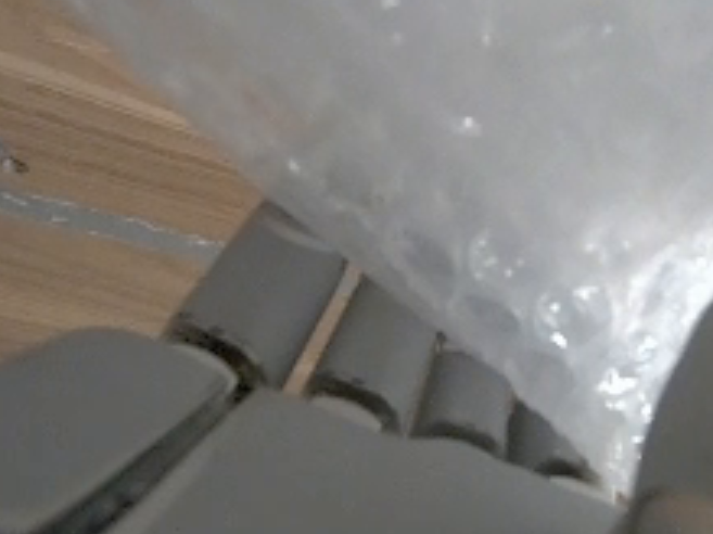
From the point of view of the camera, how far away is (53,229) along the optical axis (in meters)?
0.387

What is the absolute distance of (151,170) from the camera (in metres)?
0.357

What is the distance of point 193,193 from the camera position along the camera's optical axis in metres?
0.368

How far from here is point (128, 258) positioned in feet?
1.330

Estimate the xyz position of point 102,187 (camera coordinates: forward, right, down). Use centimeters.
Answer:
(36.6, -11.1, -3.3)

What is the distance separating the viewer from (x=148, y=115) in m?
0.331

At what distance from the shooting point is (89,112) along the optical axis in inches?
13.01

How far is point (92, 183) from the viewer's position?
1.194 feet

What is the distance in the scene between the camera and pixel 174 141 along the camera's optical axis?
1.123ft

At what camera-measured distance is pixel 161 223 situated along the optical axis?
38.3 centimetres
